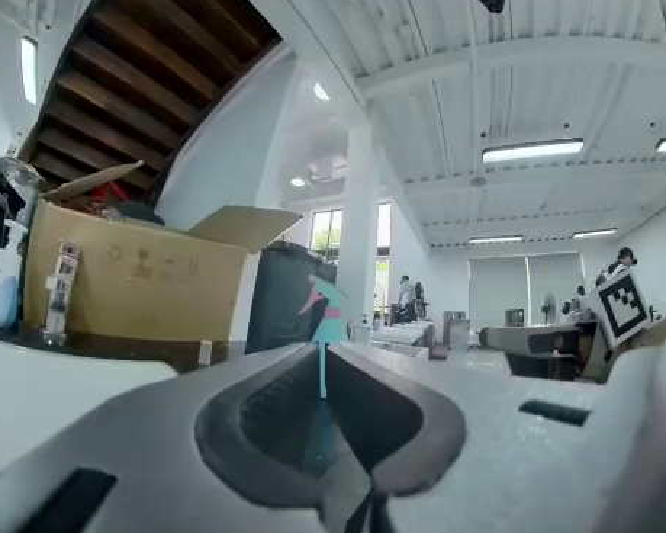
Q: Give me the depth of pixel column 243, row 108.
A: 130.7 cm
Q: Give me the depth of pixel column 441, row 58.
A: 114.4 cm
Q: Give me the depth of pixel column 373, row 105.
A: 177.9 cm
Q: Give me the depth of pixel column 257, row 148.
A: 104.4 cm
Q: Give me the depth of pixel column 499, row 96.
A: 142.1 cm
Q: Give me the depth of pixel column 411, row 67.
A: 127.0 cm
